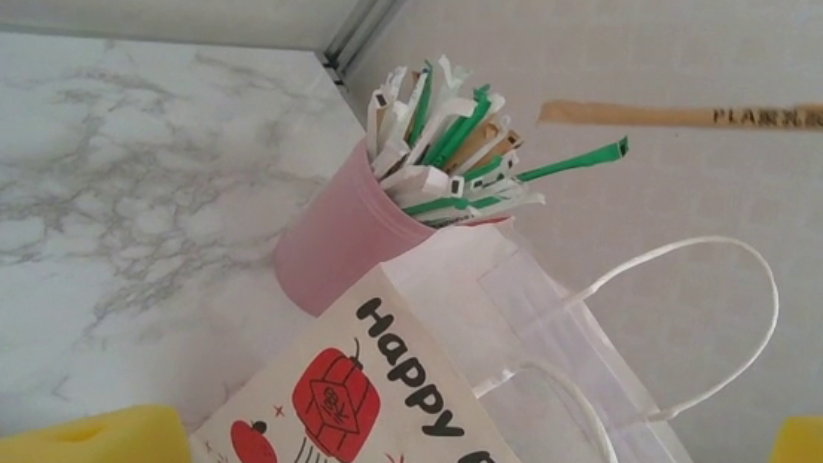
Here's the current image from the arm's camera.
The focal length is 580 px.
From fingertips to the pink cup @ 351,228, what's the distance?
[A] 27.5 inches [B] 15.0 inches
B
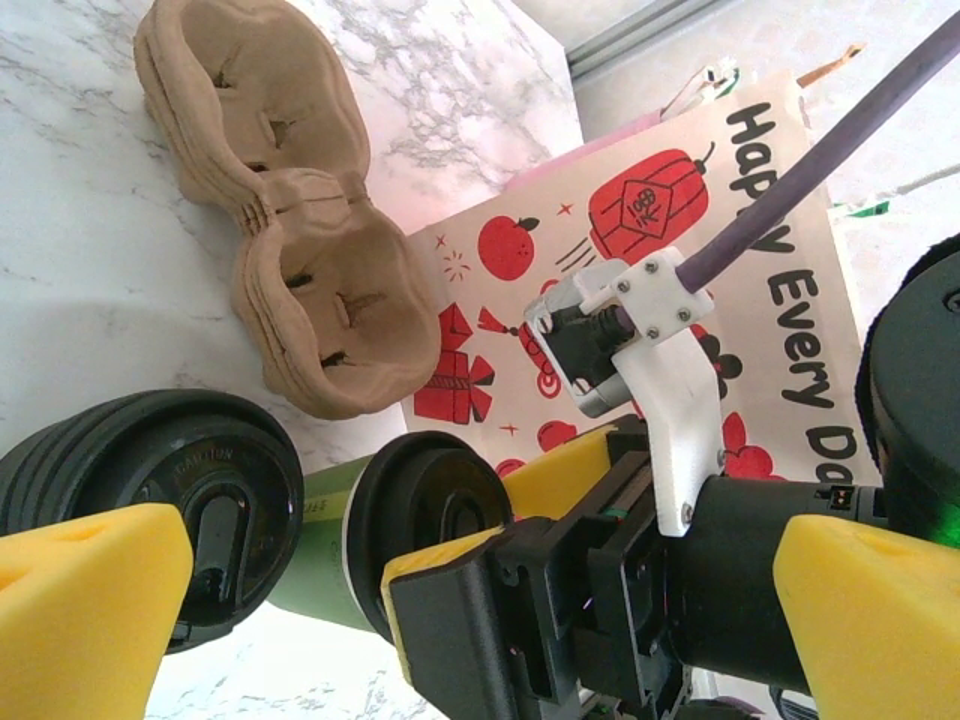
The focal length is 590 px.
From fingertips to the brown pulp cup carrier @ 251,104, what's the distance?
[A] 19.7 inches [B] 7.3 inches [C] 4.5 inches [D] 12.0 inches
D
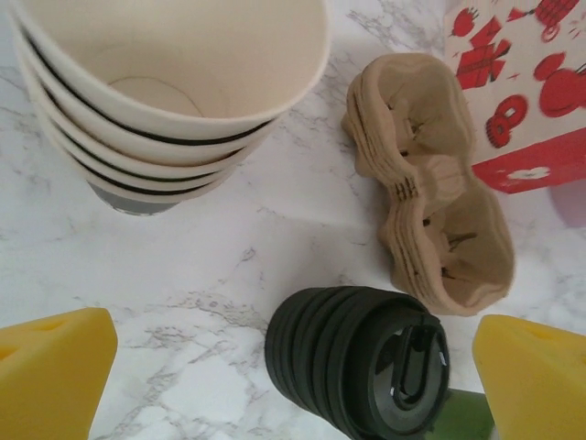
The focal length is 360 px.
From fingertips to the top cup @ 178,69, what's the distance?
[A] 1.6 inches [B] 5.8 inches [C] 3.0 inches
B
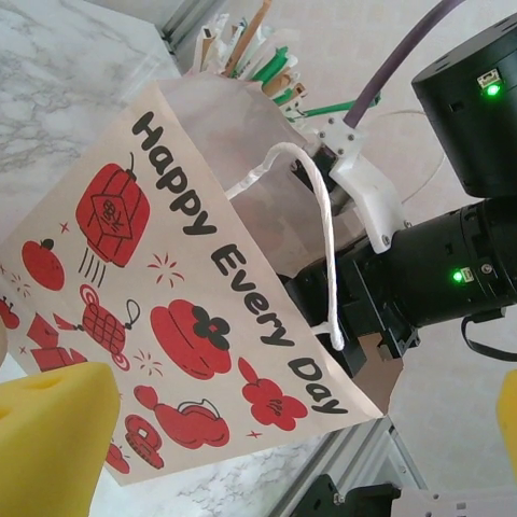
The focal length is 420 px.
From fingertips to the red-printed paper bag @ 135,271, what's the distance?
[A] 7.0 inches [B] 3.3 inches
A
